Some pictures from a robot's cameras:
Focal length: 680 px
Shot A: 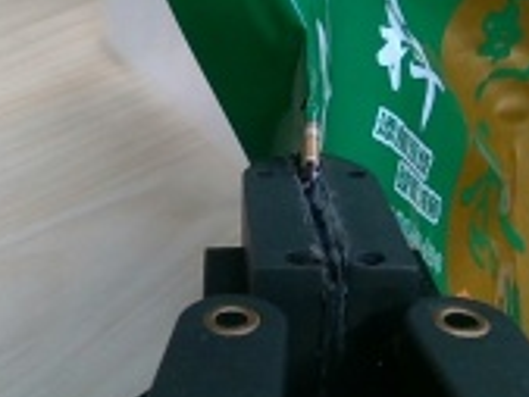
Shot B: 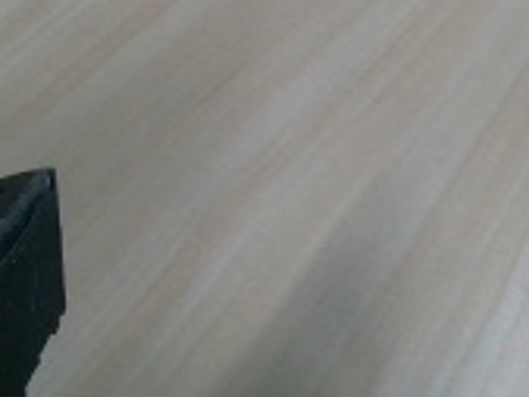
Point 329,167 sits 6 inches from the camera.
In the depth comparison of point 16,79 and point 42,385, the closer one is point 42,385.
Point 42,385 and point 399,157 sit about 4 inches from each other.
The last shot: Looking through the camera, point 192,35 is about 7 inches away.
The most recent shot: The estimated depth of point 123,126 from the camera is 6 inches.
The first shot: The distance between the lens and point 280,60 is 5 inches.
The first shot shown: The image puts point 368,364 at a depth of 3 inches.
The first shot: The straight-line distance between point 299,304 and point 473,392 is 1 inch.
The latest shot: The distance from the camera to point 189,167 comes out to 6 inches.
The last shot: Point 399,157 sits 7 inches from the camera.
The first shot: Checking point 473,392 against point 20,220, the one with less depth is point 473,392.
